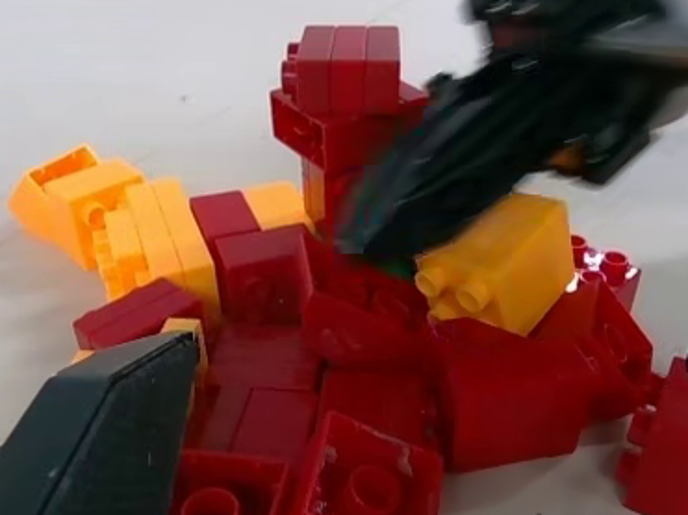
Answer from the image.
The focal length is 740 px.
**Which sits further from the lens, the spot at pixel [162, 265] or the spot at pixel [490, 456]?
Options: the spot at pixel [162, 265] | the spot at pixel [490, 456]**
the spot at pixel [162, 265]

**what depth is the yellow brick at pixel [496, 256] at
Options: 18.4 centimetres | 12.6 centimetres | 39.7 centimetres | 27.1 centimetres**
18.4 centimetres

**Depth estimate for the spot at pixel [293, 299], please.
Options: 39.4 centimetres | 21.8 centimetres | 71.1 centimetres | 128.3 centimetres**
21.8 centimetres

**Please determine how far apart the spot at pixel [50, 506] and the yellow brick at pixel [496, 256] are.
Options: 7.5 centimetres | 4.0 centimetres | 2.1 centimetres | 14.0 centimetres**
14.0 centimetres

**Does the spot at pixel [431, 354] appear closer to the camera than the spot at pixel [50, 506] in this picture?
Options: Yes | No**
No

